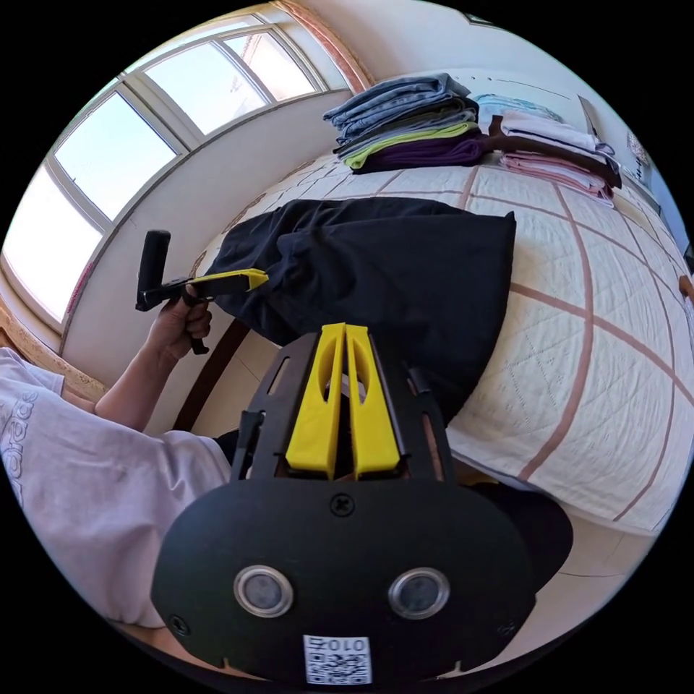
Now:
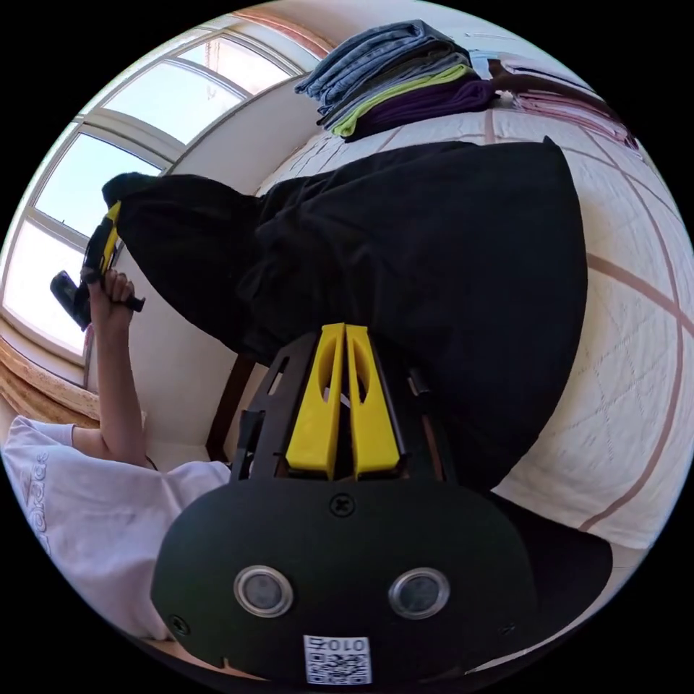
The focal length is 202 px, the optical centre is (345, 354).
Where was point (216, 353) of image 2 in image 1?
hidden
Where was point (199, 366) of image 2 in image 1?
hidden
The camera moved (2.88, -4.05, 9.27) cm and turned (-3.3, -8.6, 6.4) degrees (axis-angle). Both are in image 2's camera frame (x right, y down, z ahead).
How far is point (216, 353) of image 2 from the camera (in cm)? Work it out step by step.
In image 1: hidden, so can't triangulate
Depth by eye ≈ 124.2 cm
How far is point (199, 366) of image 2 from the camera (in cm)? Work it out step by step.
In image 1: hidden, so can't triangulate
Depth by eye ≈ 118.2 cm
